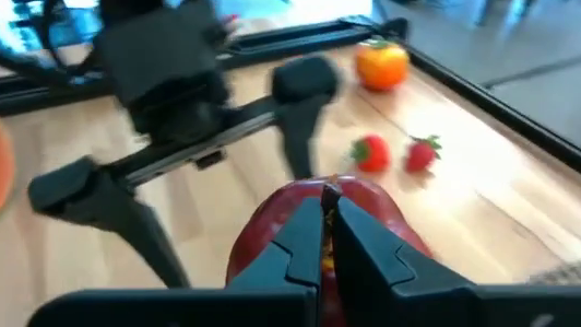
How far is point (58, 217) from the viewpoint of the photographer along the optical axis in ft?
0.621

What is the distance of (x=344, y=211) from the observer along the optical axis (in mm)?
94

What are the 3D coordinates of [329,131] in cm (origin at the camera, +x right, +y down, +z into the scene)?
(4.9, -4.0, 44.7)

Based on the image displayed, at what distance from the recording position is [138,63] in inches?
6.39

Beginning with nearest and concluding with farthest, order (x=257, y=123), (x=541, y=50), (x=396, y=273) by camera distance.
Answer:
(x=396, y=273), (x=257, y=123), (x=541, y=50)

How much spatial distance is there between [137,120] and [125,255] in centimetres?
16.5

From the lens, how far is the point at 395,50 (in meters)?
0.499

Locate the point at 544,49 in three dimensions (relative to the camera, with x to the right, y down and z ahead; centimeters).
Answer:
(187.2, -83.7, 255.4)

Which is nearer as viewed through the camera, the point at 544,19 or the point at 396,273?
the point at 396,273

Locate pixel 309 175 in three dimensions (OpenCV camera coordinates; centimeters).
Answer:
(1.2, 0.7, 21.8)

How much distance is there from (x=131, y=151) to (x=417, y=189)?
1.047ft

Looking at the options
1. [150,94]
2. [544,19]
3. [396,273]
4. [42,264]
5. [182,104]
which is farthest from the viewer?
[544,19]

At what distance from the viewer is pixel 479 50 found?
8.254ft

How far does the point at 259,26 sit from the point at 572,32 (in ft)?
10.799

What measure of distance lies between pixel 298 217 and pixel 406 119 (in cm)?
41.6

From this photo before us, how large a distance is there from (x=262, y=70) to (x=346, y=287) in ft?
1.661

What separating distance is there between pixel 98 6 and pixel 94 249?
0.213 meters

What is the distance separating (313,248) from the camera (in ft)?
0.241

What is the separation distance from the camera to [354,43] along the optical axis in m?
0.635

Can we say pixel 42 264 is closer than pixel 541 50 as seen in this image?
Yes

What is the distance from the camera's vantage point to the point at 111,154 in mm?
410

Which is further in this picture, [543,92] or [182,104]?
[543,92]

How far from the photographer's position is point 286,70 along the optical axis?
21.3 centimetres
